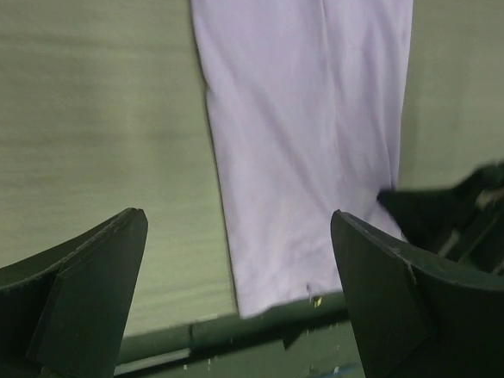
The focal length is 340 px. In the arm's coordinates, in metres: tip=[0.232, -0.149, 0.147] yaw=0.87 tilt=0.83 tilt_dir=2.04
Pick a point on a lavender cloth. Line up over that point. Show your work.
Lavender cloth: at (305, 46)
Going straight down, the gripper lands at: (174, 178)
Error right in the picture ~ 0.114 m
Error up in the picture ~ 0.110 m
Picture right, in the arm's axes = (cos(yaw), sin(yaw)) = (cos(0.87), sin(0.87)) = (0.645, 0.764)
Picture up, in the arm's axes = (-sin(yaw), cos(yaw)) = (-0.764, 0.645)
Move = error right * picture right + error up * picture up = 0.114 * (0.645, 0.764) + 0.110 * (-0.764, 0.645) = (-0.011, 0.158) m
New position = tip + move = (0.232, -0.149) + (-0.011, 0.158) = (0.221, 0.009) m
Length of the move = sqrt((-0.011)**2 + 0.158**2) = 0.158 m
Already lined up (within 0.02 m)? 0.158 >= 0.02, so no
